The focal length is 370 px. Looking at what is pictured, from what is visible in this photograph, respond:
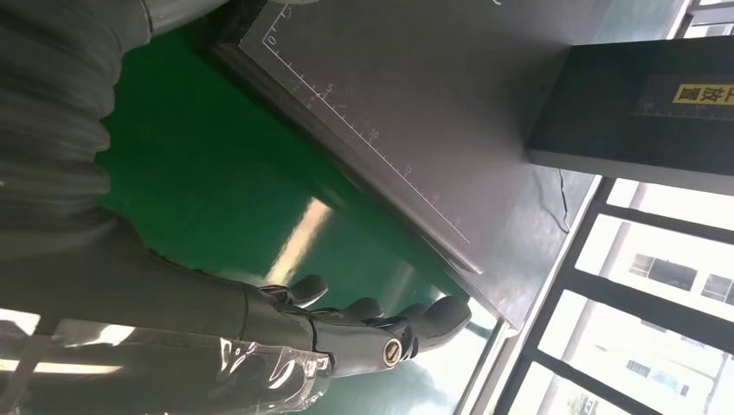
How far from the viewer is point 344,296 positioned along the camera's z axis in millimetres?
341

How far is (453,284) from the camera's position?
48.6 cm

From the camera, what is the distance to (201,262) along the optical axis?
23.4 cm
